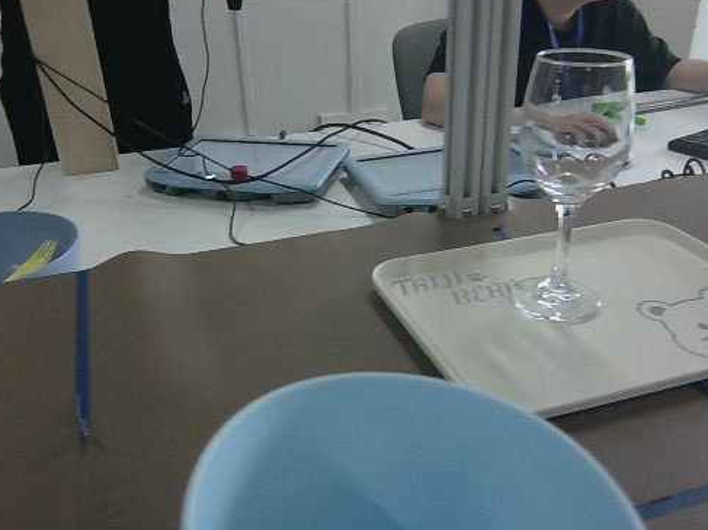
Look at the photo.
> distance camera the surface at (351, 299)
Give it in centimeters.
56.5cm
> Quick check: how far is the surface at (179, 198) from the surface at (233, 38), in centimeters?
154.4cm
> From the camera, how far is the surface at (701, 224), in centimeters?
69.1cm
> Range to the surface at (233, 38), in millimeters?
2404mm
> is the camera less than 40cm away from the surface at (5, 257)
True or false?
false
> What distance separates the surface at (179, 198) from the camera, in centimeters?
104.1cm
